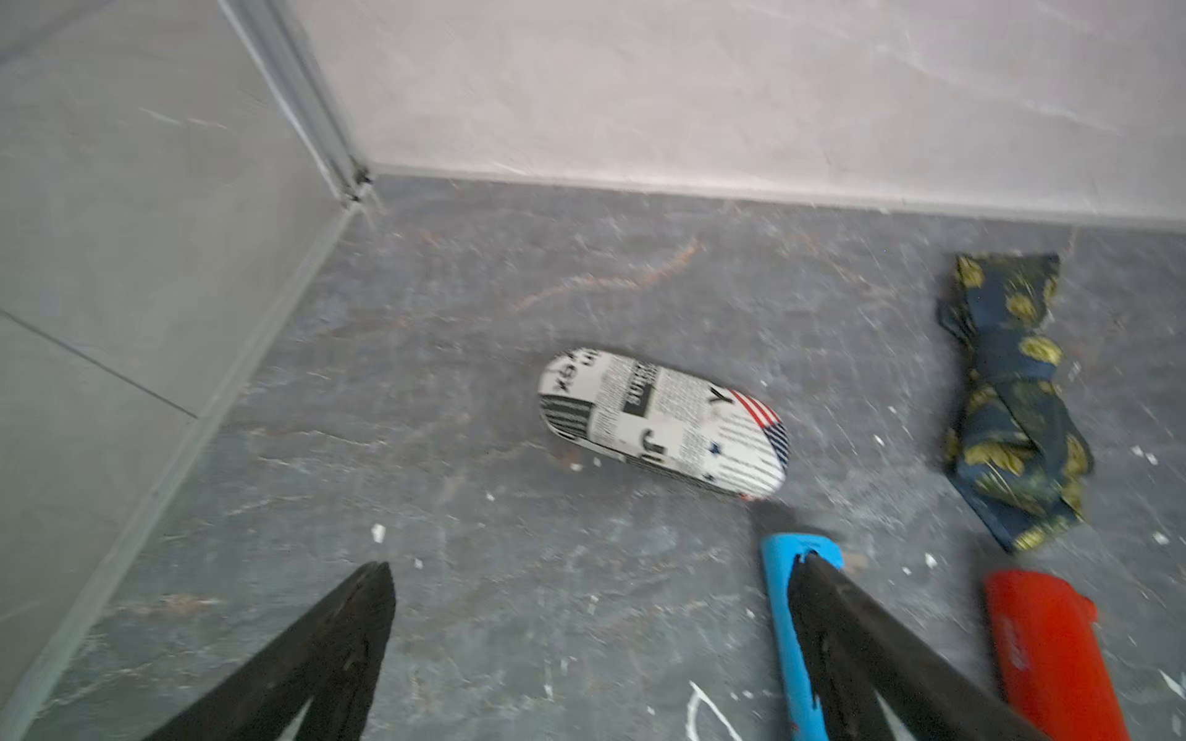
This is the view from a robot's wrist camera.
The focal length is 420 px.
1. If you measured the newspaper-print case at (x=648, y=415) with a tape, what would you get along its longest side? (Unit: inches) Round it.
around 6 in
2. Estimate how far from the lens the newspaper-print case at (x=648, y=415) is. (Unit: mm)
around 251 mm
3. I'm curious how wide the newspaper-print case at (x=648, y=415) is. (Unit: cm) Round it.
around 6 cm
